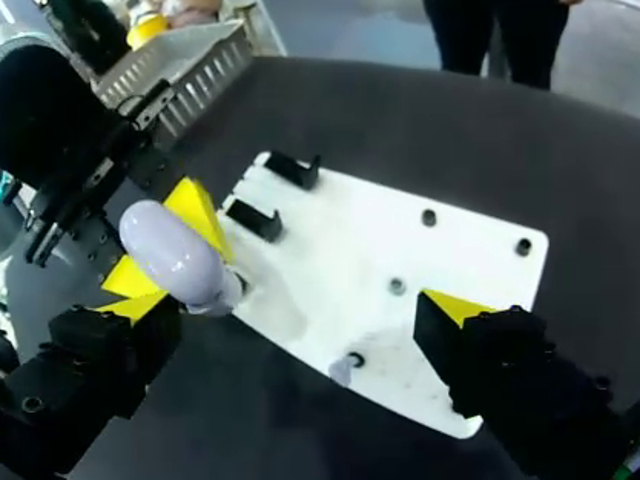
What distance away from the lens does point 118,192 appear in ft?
1.379

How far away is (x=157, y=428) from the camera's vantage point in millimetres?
240

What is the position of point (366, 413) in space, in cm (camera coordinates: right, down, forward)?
(3.2, 12.4, 20.5)

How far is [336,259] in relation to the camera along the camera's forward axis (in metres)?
0.262

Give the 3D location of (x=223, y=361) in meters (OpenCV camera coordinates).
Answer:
(-0.080, 0.106, 0.256)

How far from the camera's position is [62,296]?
363 millimetres

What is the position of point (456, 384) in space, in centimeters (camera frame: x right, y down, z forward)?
(3.8, 4.3, 8.1)

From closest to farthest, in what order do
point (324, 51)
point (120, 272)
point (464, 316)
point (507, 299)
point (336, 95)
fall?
point (464, 316), point (120, 272), point (507, 299), point (336, 95), point (324, 51)

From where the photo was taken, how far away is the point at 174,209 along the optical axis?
138 mm

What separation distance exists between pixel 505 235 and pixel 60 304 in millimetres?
542

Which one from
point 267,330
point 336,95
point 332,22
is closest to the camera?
point 267,330

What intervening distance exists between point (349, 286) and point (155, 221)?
0.541 ft

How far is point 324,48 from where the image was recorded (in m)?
1.564

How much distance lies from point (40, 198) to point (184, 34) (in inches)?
21.94

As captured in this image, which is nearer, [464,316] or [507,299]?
[464,316]

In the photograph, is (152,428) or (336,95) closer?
(152,428)

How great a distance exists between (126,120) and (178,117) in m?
0.302

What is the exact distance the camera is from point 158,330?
9.0 centimetres

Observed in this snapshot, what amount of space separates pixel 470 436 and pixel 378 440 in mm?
62

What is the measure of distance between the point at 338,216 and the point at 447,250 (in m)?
0.097

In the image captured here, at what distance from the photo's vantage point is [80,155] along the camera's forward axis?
141 mm

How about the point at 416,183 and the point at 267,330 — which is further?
the point at 416,183

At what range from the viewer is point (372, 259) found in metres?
0.252
